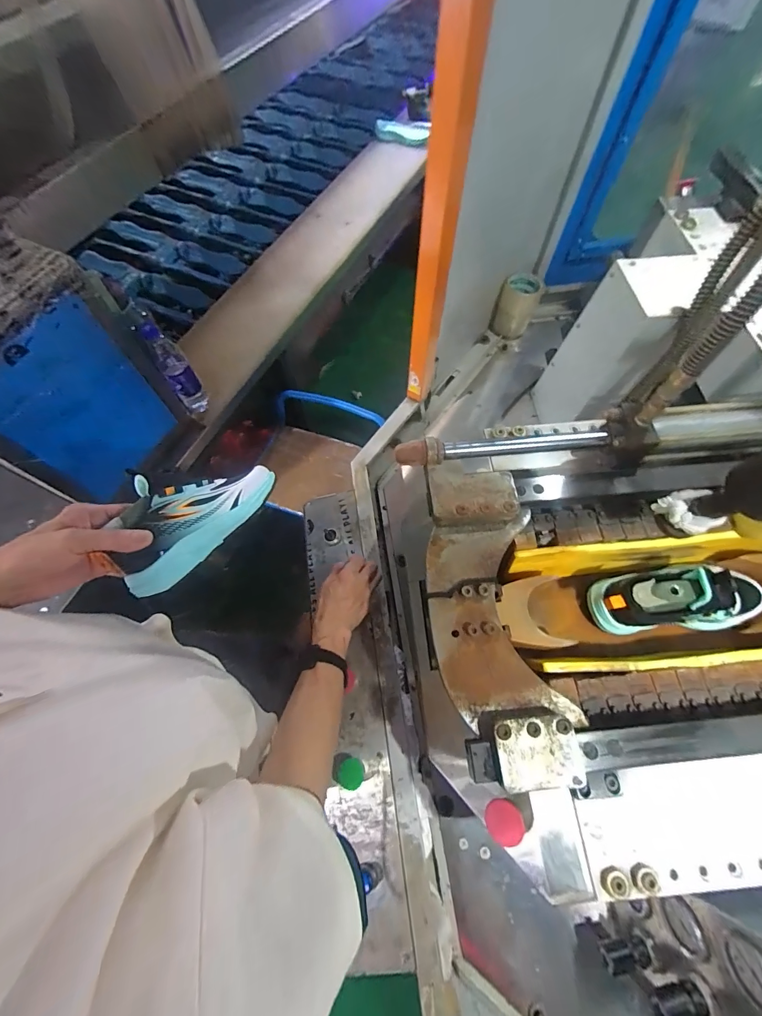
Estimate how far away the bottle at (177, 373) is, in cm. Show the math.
Edge pixels: (146, 319), (203, 413)
True size across the view ~ 24.9 cm
Size in pixels = sqrt((203 - 146)**2 + (413 - 319)**2) = 110 px
Focal length ~ 370 px
Depth = focal length * true size / size in pixels = 370 * 24.9 / 110 = 83.8 cm
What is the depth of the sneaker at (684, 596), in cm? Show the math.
Edge pixels: (585, 603), (761, 596)
True size across the view ~ 23.5 cm
Size in pixels = sqrt((761 - 585)**2 + (603 - 596)**2) = 176 px
Depth = focal length * true size / size in pixels = 370 * 23.5 / 176 = 49.4 cm
